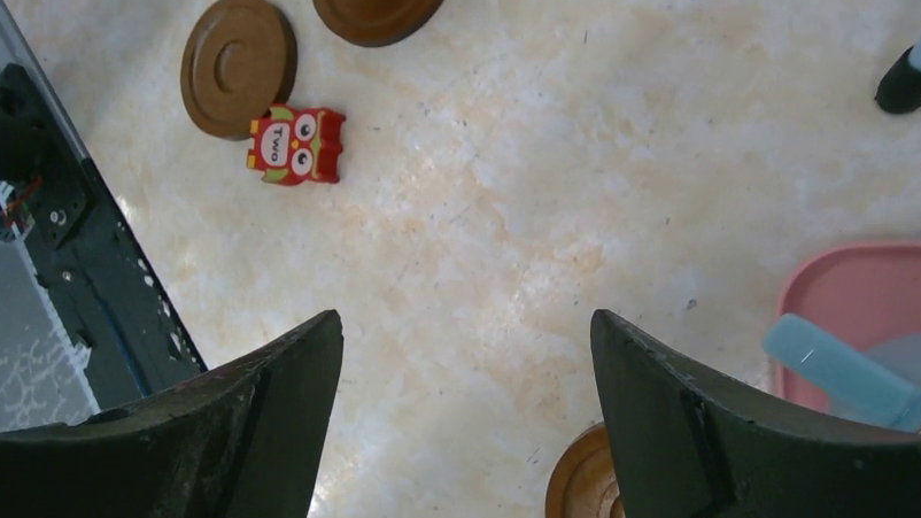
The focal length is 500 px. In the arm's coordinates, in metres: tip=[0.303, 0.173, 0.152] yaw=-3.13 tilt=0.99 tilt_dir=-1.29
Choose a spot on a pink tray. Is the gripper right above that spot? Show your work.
Pink tray: at (879, 291)
Where the gripper would land: (562, 307)
Gap right in the image ≈ 0.146 m
Gap up in the image ≈ 0.010 m
Image right, in the arm's axes = (cos(yaw), sin(yaw)) = (cos(-3.13), sin(-3.13)) = (-1.000, -0.012)
Image up, in the arm's axes = (-sin(yaw), cos(yaw)) = (0.012, -1.000)
Move = gap right * image right + gap up * image up = 0.146 * (-1.000, -0.012) + 0.010 * (0.012, -1.000) = (-0.146, -0.012) m
Target = tip + move = (0.303, 0.173) + (-0.146, -0.012) = (0.157, 0.161) m
Length of the move = sqrt((-0.146)^2 + (-0.012)^2) = 0.146 m
Lined up (within 0.02 m)? 0.146 >= 0.02, so no
